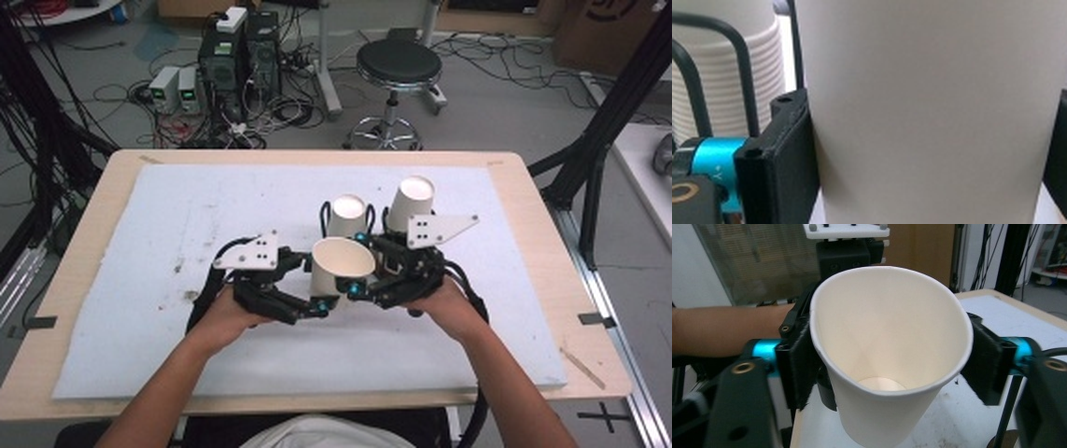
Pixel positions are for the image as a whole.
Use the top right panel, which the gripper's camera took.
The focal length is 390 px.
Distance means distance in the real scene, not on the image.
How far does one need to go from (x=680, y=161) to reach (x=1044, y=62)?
0.254 feet

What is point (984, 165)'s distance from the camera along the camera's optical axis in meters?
0.077

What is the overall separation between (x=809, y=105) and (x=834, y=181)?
0.018 metres

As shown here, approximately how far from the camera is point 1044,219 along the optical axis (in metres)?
0.269

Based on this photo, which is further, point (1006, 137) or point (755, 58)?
point (755, 58)

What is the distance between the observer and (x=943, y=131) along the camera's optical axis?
0.073m

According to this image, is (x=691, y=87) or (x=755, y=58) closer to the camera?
(x=691, y=87)

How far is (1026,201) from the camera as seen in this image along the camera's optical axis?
0.291 feet

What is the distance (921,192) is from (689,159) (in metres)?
0.050

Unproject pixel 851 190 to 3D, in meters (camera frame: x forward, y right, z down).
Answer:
(0.088, -0.004, 0.017)

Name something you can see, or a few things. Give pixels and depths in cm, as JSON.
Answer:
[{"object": "cup", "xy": [938, 92], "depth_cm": 7.0}]

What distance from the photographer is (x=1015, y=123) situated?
2.96 inches

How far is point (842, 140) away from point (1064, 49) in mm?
49

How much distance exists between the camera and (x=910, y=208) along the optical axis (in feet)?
0.268

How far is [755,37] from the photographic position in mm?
225

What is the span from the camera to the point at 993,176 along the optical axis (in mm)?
79

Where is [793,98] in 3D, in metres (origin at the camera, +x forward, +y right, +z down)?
(0.103, -0.019, -0.003)

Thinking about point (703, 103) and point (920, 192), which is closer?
point (920, 192)
